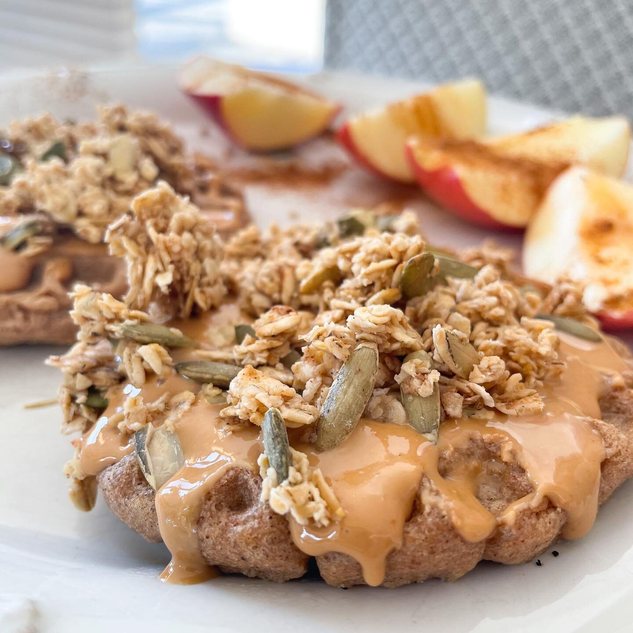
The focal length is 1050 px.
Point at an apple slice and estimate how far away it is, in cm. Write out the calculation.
Location: (256, 105)
Opposite edges: (180, 77), (325, 128)
Size in pixels = √((325 − 180)² + (128 − 77)²) = 154 px
Physical size ≈ 5.5 cm
Distance = focal length × physical size / size in pixels = 1050 × 5.5 / 154 = 37.5 cm
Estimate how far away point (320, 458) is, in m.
0.190
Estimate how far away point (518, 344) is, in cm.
20.5
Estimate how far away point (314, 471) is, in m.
0.187
